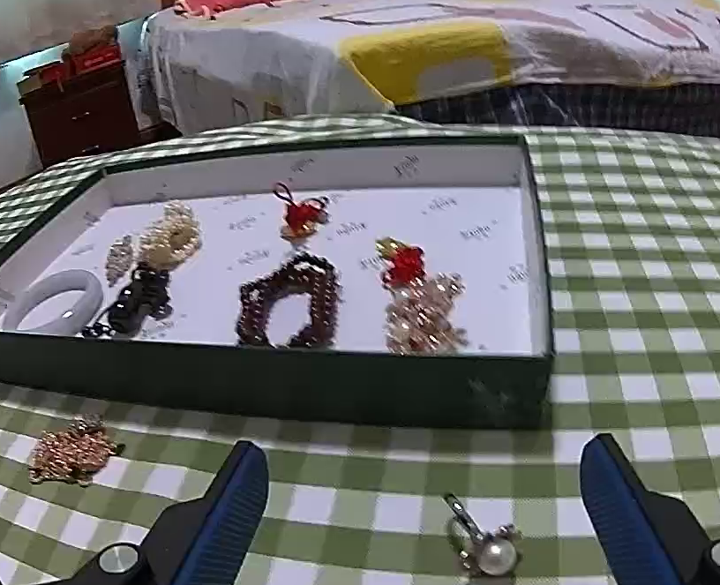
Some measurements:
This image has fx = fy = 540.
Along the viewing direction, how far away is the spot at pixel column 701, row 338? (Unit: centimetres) The spot at pixel column 701, row 338 sits about 20.0 centimetres away.
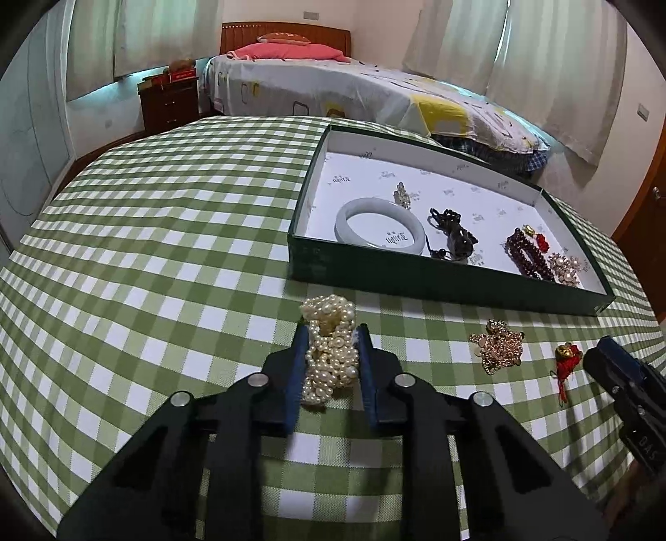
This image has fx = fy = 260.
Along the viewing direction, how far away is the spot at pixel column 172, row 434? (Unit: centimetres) The spot at pixel column 172, row 434 sits about 4.8 centimetres away.
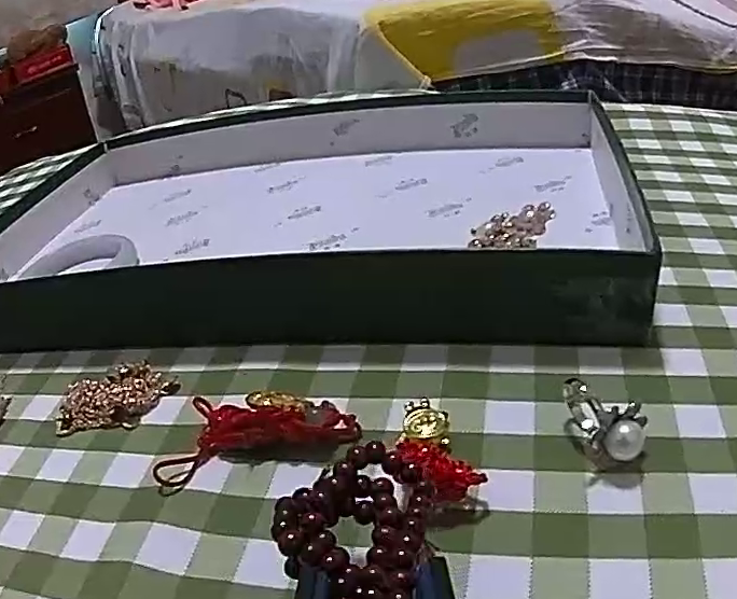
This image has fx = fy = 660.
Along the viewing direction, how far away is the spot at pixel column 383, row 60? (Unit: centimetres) The spot at pixel column 383, row 60 sits about 59.2 centimetres away.
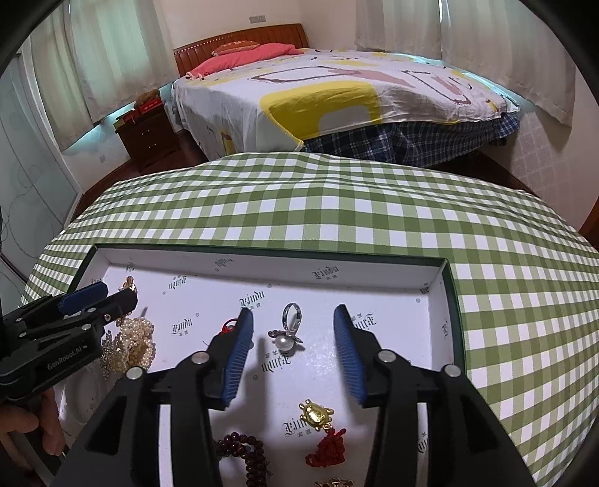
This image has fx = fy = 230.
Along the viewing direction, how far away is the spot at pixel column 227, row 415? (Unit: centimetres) The spot at pixel column 227, row 415 sits about 11.2 centimetres away.
